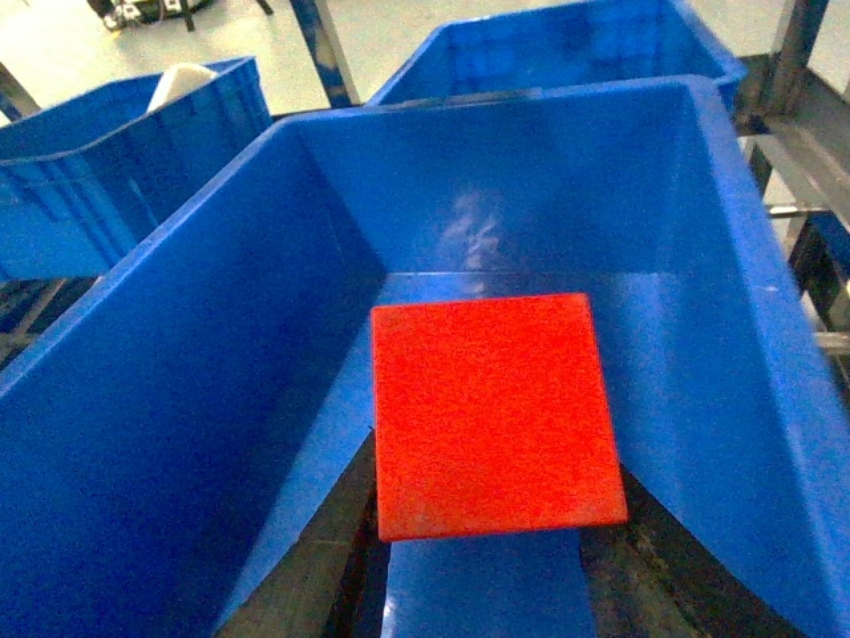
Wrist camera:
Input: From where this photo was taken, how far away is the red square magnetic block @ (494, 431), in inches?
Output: 2.9
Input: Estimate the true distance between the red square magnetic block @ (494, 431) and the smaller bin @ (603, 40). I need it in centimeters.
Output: 83.1
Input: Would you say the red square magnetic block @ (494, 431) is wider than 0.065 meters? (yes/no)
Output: No
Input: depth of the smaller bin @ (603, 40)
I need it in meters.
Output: 0.751
